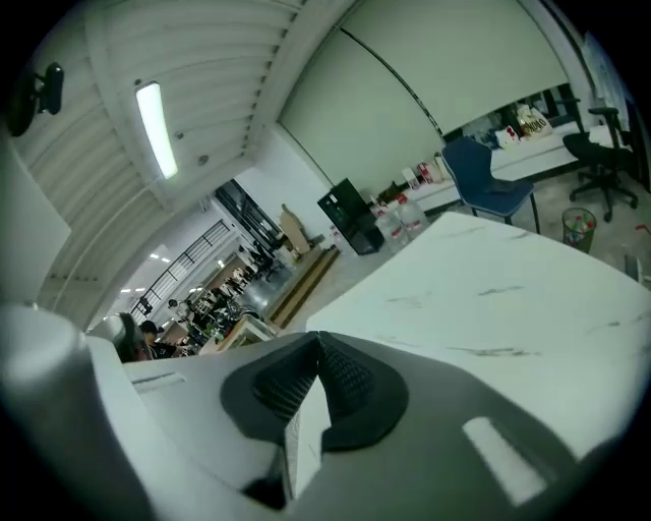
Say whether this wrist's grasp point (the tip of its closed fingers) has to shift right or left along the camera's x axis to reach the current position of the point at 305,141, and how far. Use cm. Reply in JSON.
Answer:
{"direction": "left", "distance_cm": 28.3}

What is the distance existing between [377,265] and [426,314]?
5.941 feet

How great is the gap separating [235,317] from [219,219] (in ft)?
26.006

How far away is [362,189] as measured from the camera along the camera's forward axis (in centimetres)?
247.7

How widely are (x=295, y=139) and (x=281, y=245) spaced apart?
3138mm

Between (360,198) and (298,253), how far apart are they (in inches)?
108.19

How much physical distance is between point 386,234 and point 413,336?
179.5 cm

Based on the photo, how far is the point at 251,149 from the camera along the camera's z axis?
2.744 meters

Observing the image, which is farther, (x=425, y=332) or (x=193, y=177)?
(x=193, y=177)

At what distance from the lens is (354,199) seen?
2107 mm

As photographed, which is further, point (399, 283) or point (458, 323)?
point (399, 283)

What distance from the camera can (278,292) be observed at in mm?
3311

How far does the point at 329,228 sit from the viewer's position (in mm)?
3395

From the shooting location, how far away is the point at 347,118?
5.694 ft

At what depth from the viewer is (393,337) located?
1.065 ft

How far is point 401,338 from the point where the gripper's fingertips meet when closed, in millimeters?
307

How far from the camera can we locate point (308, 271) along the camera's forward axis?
332.5 centimetres

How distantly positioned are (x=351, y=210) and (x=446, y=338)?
1997 mm

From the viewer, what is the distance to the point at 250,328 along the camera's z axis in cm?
145.3

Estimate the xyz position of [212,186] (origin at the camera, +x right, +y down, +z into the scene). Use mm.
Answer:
(-2278, -1474, 2630)

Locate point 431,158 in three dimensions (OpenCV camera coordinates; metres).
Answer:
(1.434, -1.299, 1.547)

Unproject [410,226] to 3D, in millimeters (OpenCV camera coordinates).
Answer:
(1076, -380, 1699)

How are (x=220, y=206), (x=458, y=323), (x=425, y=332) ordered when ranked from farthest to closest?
1. (x=220, y=206)
2. (x=425, y=332)
3. (x=458, y=323)

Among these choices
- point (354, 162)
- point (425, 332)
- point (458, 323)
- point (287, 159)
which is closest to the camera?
point (458, 323)

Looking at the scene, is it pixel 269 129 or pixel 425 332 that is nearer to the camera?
pixel 425 332

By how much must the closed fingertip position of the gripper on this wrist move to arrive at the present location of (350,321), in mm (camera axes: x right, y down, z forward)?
(99, 152, 364)

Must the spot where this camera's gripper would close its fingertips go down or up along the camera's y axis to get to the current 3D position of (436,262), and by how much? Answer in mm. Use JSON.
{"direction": "up", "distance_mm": 40}
